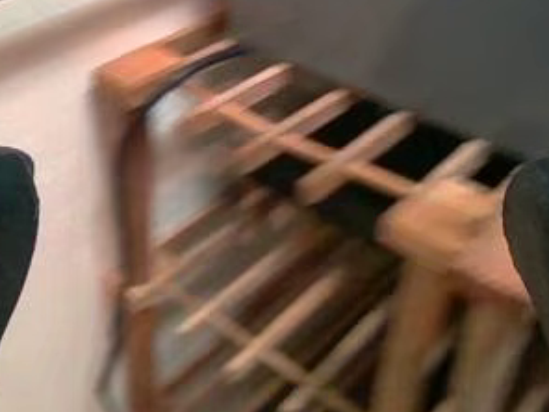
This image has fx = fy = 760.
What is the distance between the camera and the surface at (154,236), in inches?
22.2 in
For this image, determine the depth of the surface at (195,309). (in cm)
60.1 cm
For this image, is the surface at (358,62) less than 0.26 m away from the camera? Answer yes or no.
no
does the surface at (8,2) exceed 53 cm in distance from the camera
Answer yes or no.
no
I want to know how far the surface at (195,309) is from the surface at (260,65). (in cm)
20.8 cm
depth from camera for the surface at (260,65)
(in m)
0.498 m
